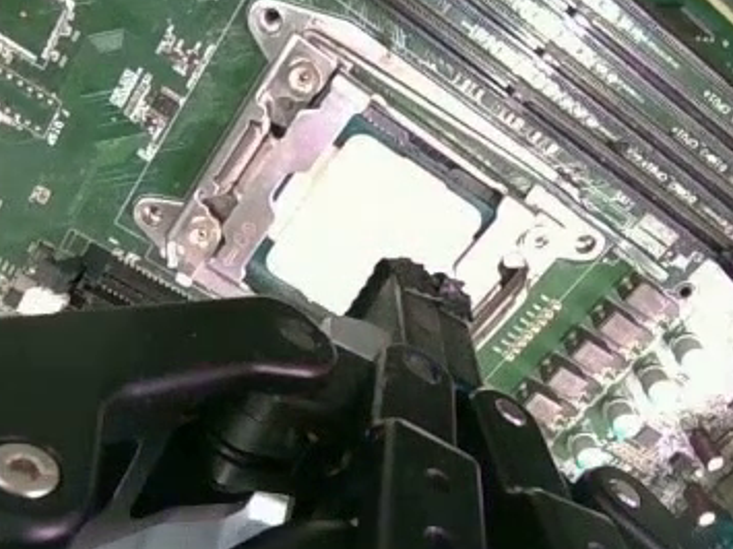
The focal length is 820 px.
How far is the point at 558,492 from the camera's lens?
0.352ft

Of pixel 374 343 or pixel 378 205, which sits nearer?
pixel 374 343

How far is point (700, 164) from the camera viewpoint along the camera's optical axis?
7.86 inches

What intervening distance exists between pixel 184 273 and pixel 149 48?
5.5 cm

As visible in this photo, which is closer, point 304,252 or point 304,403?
point 304,403

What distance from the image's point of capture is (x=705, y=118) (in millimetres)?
195

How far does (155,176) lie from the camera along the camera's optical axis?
0.203m

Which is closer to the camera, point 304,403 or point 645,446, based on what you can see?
point 304,403

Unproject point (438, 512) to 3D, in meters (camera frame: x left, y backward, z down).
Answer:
(-0.008, -0.084, 0.025)

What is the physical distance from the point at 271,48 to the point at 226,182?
0.032 meters

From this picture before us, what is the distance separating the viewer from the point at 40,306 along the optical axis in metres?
0.199

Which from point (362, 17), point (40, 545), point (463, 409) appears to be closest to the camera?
point (40, 545)

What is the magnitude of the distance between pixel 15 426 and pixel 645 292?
0.173 meters

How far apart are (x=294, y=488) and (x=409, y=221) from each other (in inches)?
4.00

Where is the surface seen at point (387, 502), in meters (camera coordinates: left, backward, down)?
(-0.002, -0.082, 0.023)

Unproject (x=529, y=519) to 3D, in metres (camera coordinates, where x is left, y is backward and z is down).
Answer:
(-0.020, -0.097, 0.029)

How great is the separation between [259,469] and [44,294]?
11.4 cm

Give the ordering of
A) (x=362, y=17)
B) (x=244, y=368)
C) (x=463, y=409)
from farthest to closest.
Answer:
(x=362, y=17)
(x=463, y=409)
(x=244, y=368)

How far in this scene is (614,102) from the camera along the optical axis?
0.635 ft

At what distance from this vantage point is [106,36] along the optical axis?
18.8cm

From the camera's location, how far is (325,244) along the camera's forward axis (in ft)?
0.664

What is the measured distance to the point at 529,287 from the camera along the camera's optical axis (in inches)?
8.38

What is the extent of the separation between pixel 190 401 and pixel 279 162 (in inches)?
4.23
